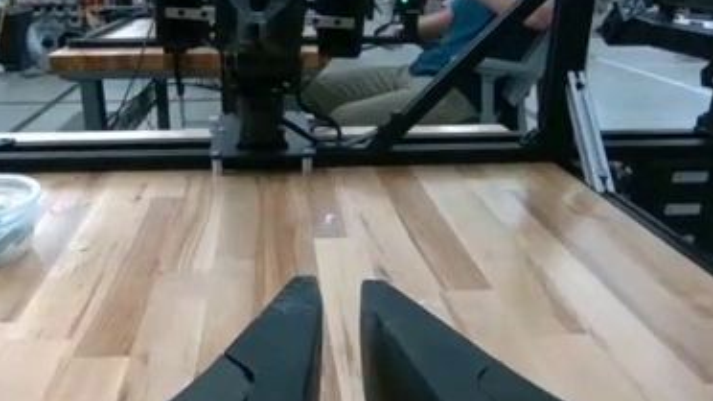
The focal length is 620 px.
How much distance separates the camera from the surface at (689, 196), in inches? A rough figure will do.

34 inches

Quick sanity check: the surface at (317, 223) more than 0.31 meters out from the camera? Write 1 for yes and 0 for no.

1

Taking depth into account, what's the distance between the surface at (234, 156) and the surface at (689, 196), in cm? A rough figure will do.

60 centimeters

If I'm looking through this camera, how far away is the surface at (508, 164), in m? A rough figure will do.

0.81 meters

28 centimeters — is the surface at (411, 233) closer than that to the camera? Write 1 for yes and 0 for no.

0

